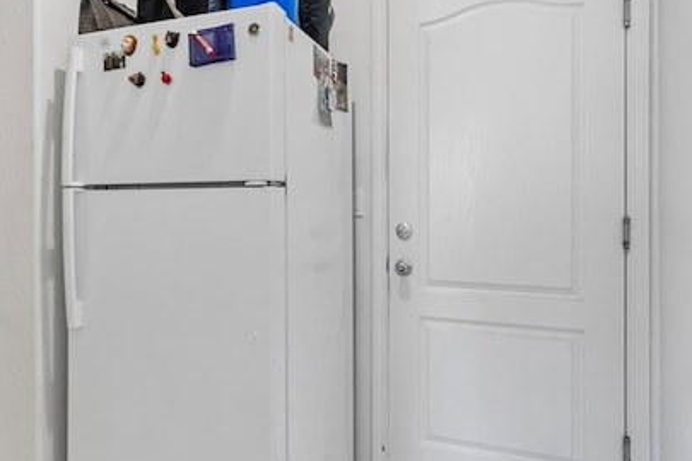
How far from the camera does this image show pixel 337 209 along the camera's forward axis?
76.1 inches

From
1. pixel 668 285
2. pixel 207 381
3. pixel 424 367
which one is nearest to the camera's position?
pixel 207 381

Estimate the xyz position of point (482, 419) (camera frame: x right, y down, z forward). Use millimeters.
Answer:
(510, 718, 2040)

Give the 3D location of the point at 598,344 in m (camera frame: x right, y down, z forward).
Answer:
(0.87, 0.40, 1.92)

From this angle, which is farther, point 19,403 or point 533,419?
point 533,419

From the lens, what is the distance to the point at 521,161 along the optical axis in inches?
77.7

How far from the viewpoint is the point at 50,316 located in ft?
5.25

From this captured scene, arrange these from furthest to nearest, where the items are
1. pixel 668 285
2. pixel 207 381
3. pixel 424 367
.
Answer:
pixel 424 367 → pixel 668 285 → pixel 207 381

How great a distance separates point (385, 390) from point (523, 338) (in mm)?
572

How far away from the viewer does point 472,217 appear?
6.66 feet

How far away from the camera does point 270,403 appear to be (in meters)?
1.39

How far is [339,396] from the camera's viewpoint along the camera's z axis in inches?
76.5

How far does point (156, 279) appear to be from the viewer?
149cm

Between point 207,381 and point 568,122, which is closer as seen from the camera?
point 207,381

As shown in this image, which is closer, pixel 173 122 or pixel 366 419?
pixel 173 122

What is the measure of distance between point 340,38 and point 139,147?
106 cm

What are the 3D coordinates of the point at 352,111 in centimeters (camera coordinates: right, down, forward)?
(2, -49, 217)

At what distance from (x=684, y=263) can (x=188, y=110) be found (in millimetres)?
1514

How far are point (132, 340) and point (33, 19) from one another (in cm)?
104

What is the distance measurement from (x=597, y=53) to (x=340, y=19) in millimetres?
970

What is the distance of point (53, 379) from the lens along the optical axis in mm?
1616

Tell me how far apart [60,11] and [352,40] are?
3.61 ft

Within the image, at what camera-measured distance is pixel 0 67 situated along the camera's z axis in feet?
5.21
